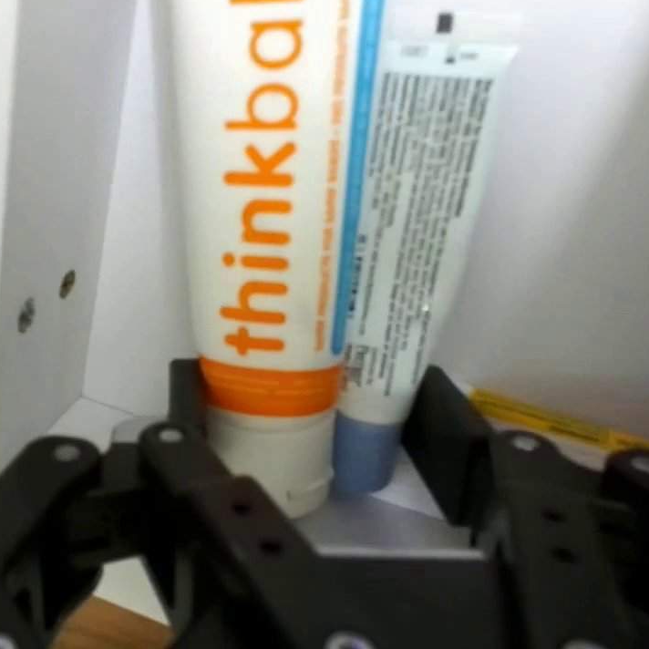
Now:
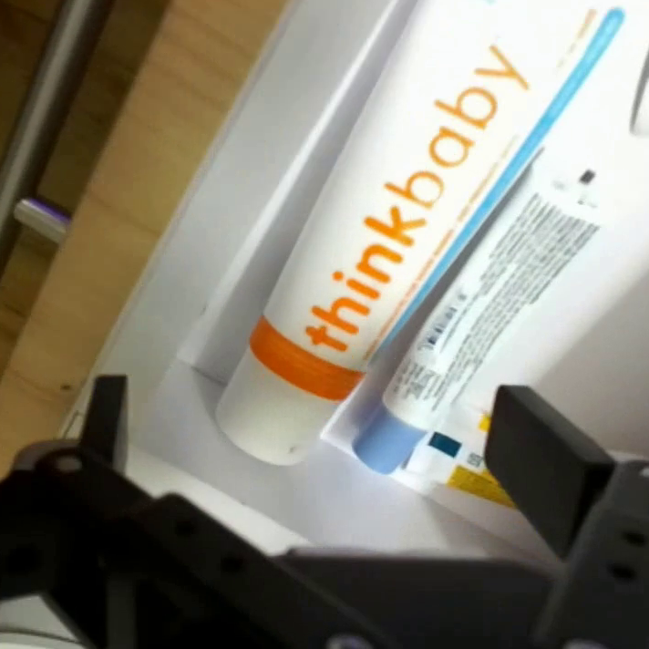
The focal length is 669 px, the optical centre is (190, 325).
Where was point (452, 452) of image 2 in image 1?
hidden
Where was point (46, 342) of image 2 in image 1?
out of view
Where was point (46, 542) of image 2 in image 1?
on the gripper
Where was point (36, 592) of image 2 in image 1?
on the gripper
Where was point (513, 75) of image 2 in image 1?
out of view
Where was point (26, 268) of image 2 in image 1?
hidden
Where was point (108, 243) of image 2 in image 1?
out of view
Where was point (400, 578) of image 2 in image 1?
on the gripper
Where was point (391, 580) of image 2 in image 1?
on the gripper
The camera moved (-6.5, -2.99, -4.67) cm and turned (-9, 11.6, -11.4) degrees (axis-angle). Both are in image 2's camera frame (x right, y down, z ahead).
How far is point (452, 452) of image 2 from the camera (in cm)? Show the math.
Same point in image 1: hidden, so can't triangulate
Depth by eye ≈ 22.8 cm
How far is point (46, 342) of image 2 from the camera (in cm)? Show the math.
Same point in image 1: out of view, so can't triangulate
Depth by eye ≈ 14.7 cm
